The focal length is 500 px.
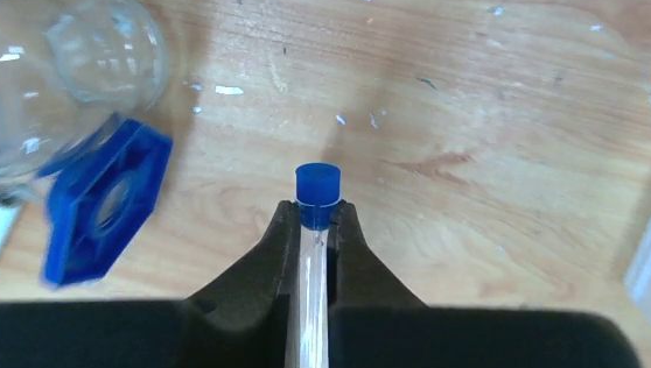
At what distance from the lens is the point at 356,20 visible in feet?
0.495

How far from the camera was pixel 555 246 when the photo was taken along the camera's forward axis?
6.90 inches

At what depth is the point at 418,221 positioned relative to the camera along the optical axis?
0.177 meters

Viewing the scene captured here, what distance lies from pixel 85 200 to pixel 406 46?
0.336 feet

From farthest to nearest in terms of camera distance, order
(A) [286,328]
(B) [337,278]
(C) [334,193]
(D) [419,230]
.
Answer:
(D) [419,230] → (C) [334,193] → (B) [337,278] → (A) [286,328]

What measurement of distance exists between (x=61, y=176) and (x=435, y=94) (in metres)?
0.112

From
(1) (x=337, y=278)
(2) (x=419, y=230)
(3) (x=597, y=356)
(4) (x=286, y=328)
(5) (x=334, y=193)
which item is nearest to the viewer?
(3) (x=597, y=356)

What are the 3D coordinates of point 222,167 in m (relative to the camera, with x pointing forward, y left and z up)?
(0.177, 0.036, 0.006)

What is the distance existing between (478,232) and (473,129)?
3.8 centimetres

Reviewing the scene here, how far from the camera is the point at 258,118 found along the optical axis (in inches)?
6.61

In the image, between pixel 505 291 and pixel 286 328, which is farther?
pixel 505 291

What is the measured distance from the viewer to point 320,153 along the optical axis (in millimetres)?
171

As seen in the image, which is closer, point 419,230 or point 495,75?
point 495,75

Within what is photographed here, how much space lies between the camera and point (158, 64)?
16.4cm

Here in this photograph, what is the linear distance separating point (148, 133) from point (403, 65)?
0.081 meters

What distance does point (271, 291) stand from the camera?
0.083m

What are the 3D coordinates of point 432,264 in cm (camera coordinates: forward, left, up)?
(18.4, -3.9, -2.9)

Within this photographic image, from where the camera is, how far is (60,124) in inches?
4.53

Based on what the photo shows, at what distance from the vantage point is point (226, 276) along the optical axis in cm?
9.2

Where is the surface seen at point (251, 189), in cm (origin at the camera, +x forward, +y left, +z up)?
(17.9, 2.6, -0.2)

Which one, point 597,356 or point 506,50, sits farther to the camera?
point 506,50

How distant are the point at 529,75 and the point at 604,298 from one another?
0.296ft

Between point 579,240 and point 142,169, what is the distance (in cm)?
14.8
